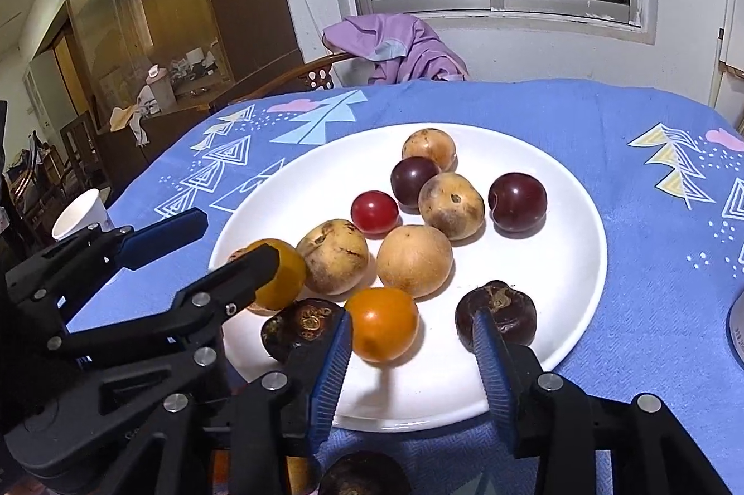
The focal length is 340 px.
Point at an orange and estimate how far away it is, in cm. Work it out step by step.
Position in the image: (382, 313)
Opposite edges: (377, 287), (391, 359)
Size in pixels = sqrt((391 - 377)**2 + (359 - 287)**2) = 73 px
Physical size ~ 3.5 cm
Depth = focal length * physical size / size in pixels = 340 * 3.5 / 73 = 16.3 cm
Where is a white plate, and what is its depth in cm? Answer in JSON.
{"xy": [559, 266], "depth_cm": 19.7}
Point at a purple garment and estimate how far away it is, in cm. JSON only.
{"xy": [404, 47], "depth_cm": 87.6}
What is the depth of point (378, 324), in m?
0.151
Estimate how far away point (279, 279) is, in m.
0.160
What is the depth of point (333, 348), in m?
0.097
